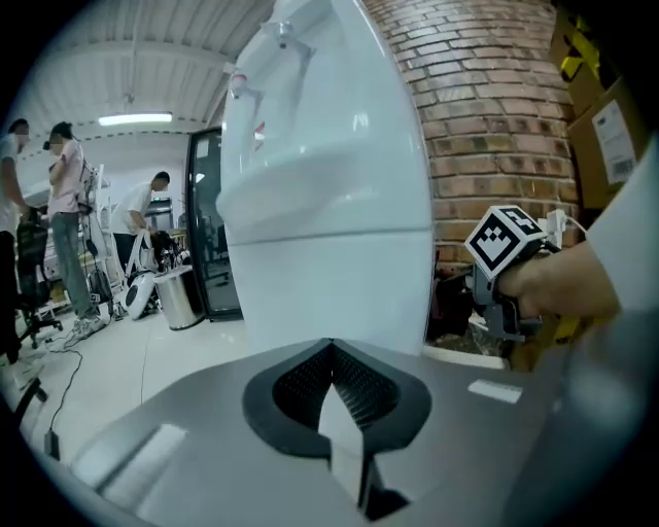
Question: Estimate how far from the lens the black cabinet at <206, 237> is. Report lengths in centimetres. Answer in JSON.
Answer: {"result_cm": 64.6}

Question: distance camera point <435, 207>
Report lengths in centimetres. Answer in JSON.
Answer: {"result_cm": 38.2}

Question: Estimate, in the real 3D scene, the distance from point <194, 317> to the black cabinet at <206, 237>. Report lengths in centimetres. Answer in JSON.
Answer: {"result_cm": 45.4}

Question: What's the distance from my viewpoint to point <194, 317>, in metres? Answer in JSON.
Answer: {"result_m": 0.678}

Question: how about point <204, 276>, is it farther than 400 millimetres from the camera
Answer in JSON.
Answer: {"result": true}

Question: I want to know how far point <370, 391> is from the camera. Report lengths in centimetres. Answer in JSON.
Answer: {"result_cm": 6.6}

